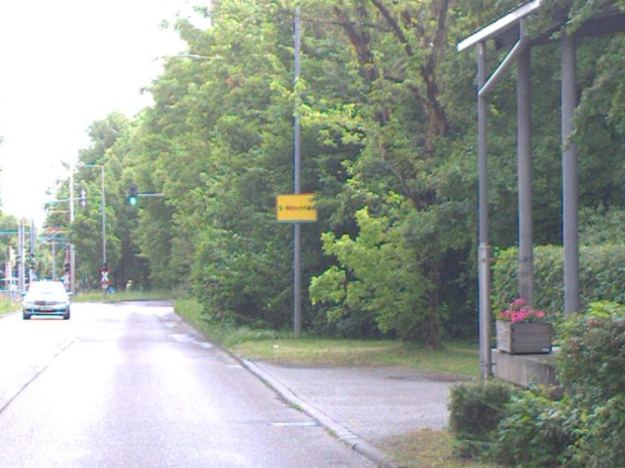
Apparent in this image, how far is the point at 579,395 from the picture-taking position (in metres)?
24.9

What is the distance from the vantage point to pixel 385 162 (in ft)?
200

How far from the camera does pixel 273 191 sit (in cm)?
7404

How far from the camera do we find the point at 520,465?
23.7m

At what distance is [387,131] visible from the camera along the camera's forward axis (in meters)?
56.1

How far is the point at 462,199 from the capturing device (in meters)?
55.1

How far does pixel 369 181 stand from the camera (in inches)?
2651

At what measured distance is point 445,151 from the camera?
199 ft
